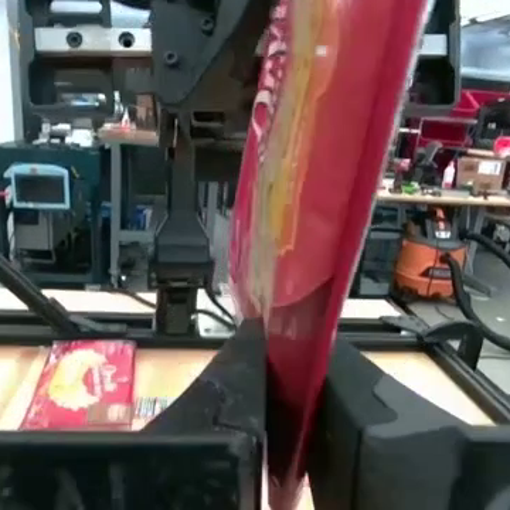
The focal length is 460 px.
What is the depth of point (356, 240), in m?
0.071
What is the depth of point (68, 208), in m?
2.459
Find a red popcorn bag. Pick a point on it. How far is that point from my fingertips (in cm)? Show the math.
Where the fingertips would meet: pixel (269, 335), depth: about 10.9 cm
Red popcorn bag: pixel (84, 390), depth: about 48.6 cm
Ahead = object depth - fingertip depth = 48.6 - 10.9 = 37.7 cm
Right of the fingertips: about -16.0 cm
Down from the fingertips: about 12.2 cm
Total distance = sqrt(ahead^2 + right^2 + down^2) = sqrt(37.7^2 + (-16.0)^2 + 12.2^2) = 42.7 cm
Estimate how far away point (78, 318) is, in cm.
59.4
